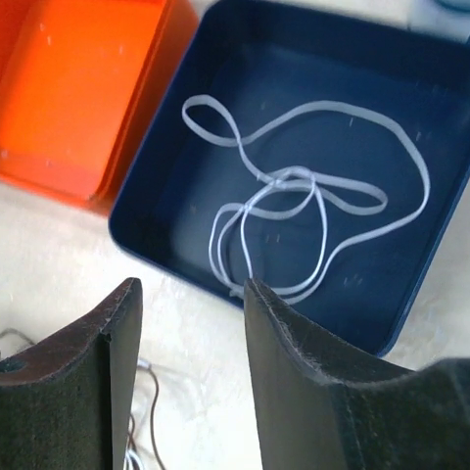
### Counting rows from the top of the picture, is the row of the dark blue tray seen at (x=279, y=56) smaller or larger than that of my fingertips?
Smaller

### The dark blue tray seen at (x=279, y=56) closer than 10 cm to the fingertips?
No

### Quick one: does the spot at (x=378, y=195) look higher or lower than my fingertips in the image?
Higher

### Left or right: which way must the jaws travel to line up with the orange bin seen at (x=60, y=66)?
Left

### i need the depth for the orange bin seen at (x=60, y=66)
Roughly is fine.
About 38 cm

